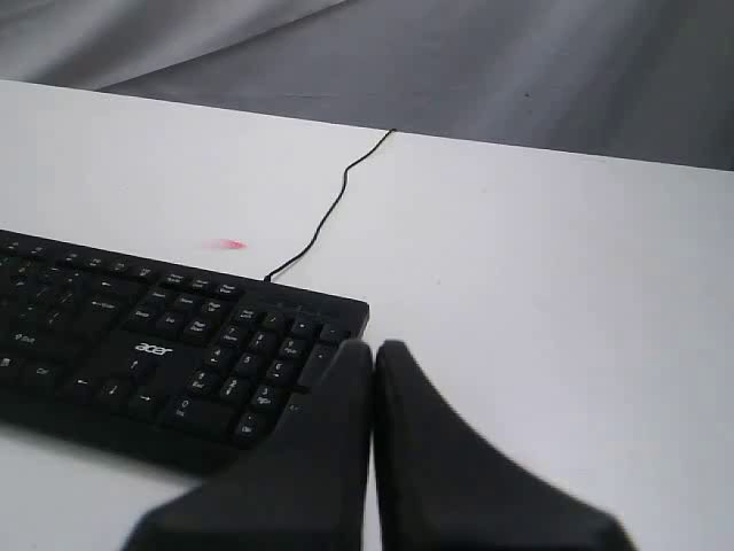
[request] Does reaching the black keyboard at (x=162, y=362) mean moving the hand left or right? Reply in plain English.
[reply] For the black keyboard, it's left.
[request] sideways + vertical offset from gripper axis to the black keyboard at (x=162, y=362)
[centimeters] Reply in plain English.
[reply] Move 11.6 cm left and 9.9 cm down.
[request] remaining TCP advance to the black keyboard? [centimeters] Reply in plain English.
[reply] 18.4 cm forward.
